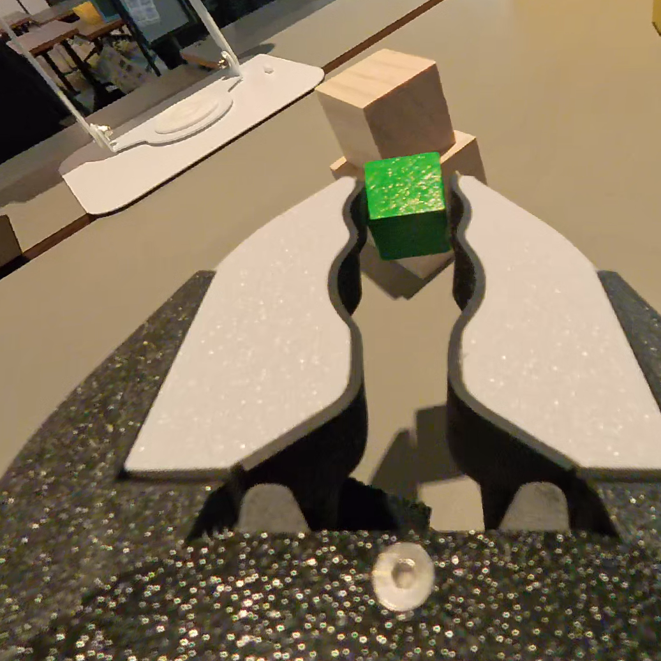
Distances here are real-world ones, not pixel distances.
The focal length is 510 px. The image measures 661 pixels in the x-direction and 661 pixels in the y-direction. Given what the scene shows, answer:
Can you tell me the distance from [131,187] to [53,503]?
0.387 metres

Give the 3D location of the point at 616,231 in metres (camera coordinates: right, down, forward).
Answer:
(0.128, -0.045, 0.209)

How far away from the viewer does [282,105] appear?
16.36 inches

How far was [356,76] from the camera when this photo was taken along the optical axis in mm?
203

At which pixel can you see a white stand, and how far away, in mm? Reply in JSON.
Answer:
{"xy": [194, 107], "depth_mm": 461}

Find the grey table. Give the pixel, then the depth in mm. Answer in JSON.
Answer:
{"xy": [658, 180], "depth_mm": 216}

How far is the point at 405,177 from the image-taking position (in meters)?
0.127

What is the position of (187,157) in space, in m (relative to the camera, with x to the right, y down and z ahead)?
(-0.111, -0.142, 0.412)

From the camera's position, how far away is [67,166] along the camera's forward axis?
490 mm

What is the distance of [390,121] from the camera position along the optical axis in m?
0.192

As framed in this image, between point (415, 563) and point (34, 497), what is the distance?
4.5cm

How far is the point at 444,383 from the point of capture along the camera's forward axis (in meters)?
0.202

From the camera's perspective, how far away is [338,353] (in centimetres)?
8.2

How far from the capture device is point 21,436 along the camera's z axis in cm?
28.1
